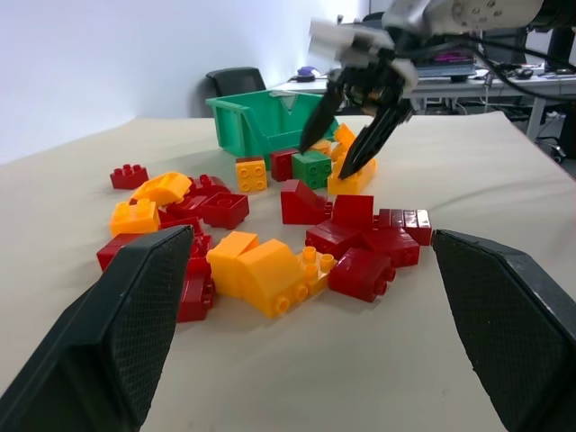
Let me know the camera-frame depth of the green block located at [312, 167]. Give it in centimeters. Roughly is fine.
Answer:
37 cm
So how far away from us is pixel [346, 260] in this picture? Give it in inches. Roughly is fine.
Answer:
9 in
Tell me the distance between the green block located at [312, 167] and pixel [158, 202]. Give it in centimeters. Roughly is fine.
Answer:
16 cm
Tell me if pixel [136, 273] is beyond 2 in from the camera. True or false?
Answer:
true
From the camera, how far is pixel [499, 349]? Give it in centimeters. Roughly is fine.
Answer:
7 cm
